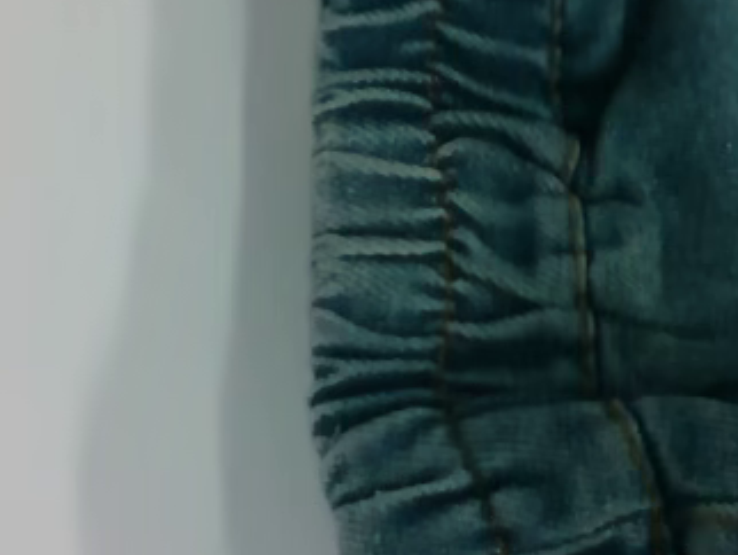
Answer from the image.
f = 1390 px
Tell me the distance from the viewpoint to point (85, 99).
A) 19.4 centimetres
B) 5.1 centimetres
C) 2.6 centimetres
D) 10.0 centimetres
A

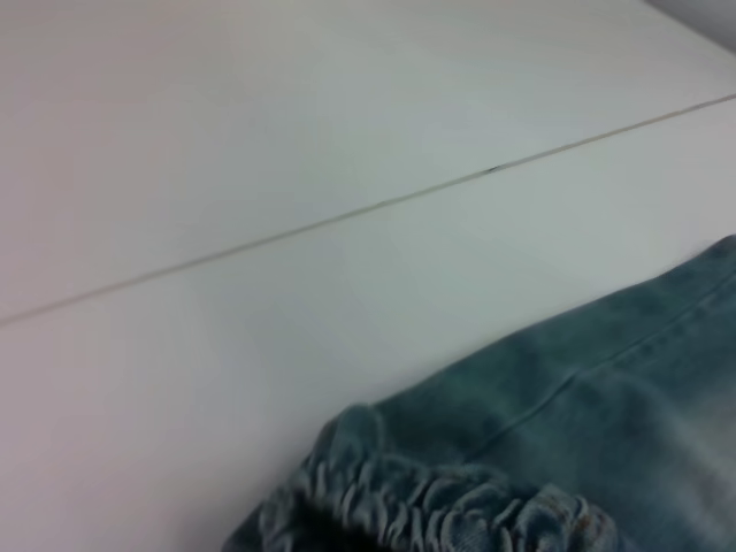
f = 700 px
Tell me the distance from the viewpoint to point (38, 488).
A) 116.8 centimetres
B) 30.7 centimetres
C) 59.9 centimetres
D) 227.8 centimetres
B

